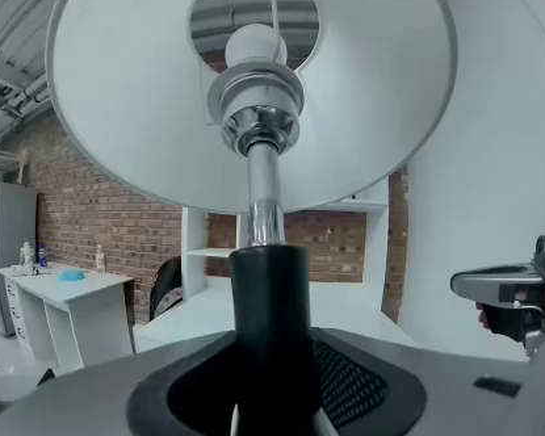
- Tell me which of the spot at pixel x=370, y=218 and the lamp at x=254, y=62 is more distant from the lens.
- the spot at pixel x=370, y=218
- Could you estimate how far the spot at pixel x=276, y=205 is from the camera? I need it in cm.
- The camera is 10.1 cm from the spot at pixel x=276, y=205.
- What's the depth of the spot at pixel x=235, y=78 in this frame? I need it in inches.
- It's roughly 4.2 in from the lens.
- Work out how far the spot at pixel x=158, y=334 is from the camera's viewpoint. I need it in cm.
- Around 57.7 cm.
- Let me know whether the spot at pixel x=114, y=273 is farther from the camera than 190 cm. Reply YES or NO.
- NO
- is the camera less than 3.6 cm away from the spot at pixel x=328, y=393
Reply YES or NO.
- NO
